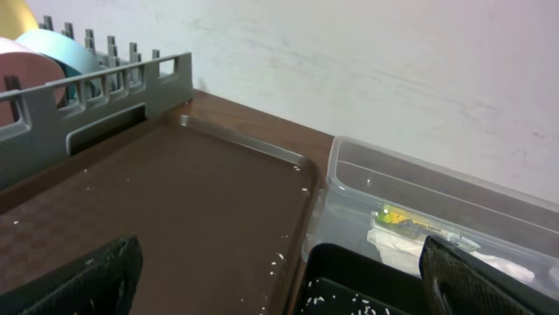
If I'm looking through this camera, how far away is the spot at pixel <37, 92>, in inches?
12.0
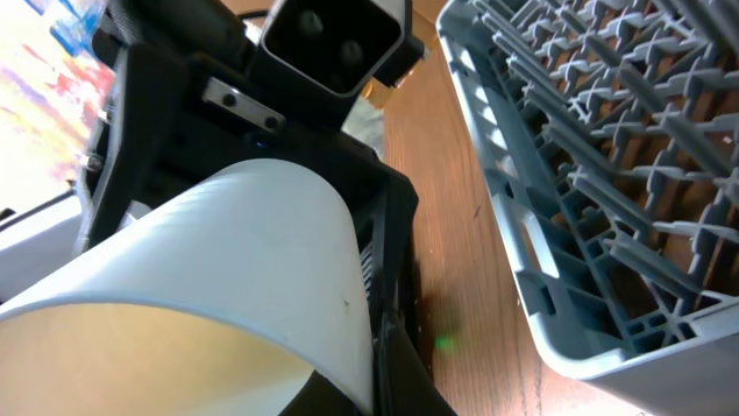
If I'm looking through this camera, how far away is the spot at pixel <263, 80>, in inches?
6.2
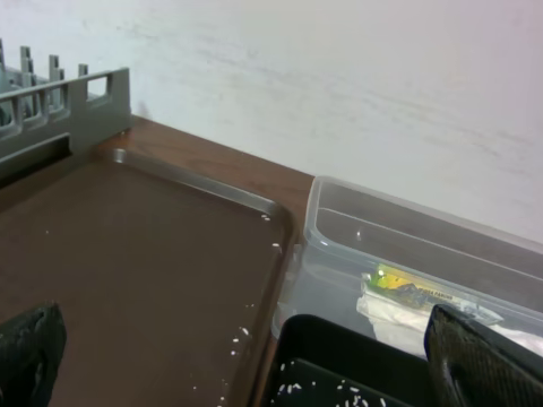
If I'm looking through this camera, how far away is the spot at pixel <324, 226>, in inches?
15.3
